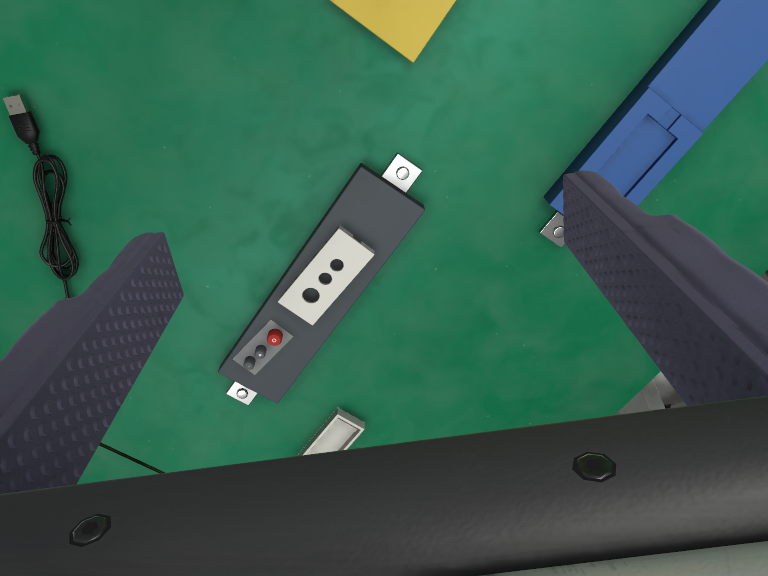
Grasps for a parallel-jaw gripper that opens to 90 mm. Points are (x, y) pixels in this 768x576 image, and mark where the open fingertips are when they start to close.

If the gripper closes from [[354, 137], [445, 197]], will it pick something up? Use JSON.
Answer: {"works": false, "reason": "slips"}

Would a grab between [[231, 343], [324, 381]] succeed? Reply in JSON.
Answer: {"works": false, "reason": "off_balance"}

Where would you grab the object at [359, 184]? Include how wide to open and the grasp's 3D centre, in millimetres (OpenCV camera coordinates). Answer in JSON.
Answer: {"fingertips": [[279, 255], [364, 306]], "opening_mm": 83, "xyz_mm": [-50, -5, 514]}

